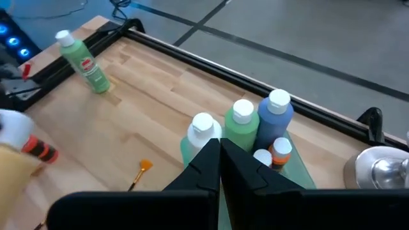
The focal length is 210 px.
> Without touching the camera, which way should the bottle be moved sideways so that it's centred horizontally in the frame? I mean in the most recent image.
right
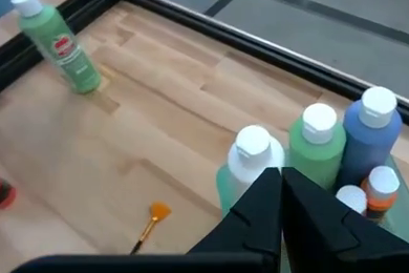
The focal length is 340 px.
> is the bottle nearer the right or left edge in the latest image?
left
